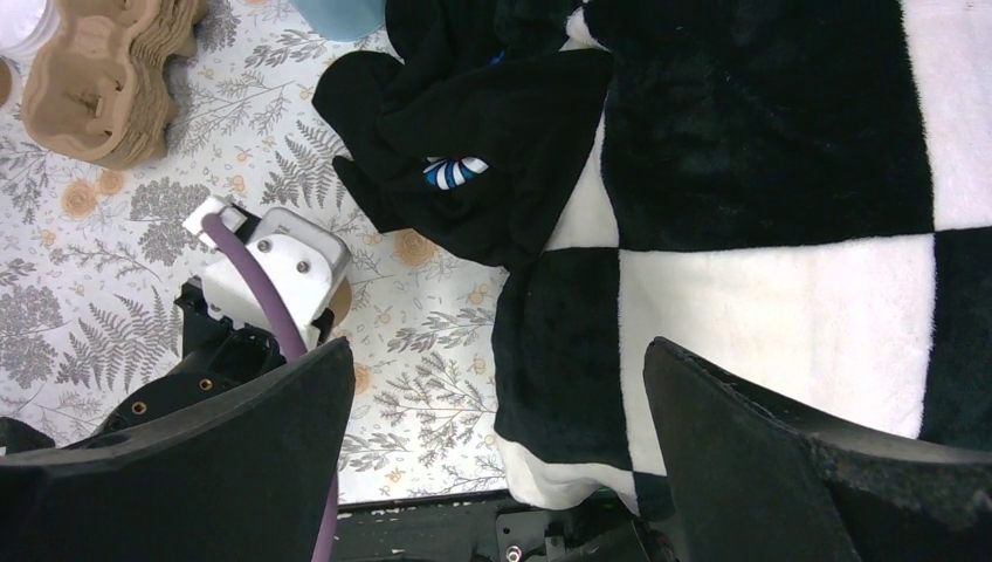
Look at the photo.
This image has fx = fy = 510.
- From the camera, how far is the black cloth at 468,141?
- 13.8 inches
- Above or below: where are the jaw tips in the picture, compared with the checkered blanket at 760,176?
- Below
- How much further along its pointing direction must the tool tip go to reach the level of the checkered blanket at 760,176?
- 5.1 inches
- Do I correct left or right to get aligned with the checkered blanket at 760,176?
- Right
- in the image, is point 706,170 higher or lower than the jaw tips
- Higher
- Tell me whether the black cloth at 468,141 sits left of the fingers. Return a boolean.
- True
